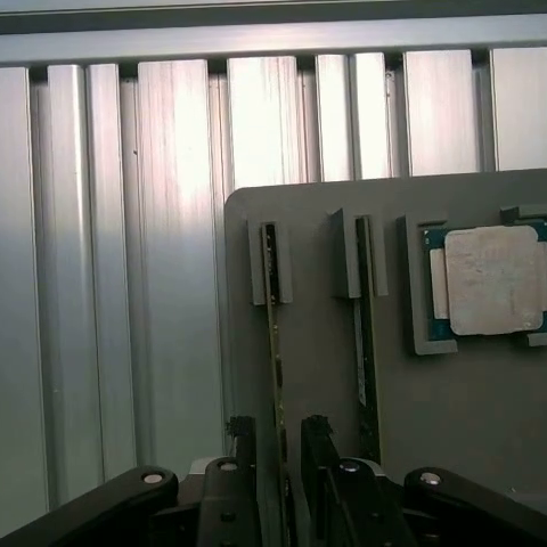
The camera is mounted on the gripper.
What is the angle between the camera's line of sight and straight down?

5 deg

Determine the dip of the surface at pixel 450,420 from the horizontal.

1 deg

